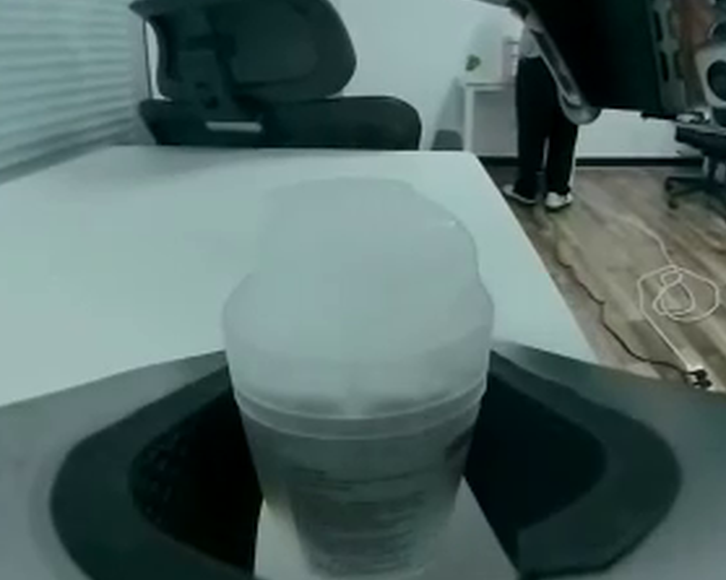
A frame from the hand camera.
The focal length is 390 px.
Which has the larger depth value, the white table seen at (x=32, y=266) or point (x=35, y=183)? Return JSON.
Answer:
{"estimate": "point (x=35, y=183)"}
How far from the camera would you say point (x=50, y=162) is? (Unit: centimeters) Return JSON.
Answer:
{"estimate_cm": 47.1}
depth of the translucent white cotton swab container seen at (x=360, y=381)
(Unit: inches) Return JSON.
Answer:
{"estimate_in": 3.1}
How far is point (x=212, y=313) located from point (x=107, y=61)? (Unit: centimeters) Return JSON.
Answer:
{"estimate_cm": 61.1}
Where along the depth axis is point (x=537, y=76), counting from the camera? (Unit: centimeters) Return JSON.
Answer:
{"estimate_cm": 181.0}
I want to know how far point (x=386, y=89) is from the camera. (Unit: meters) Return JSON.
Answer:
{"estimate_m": 2.473}
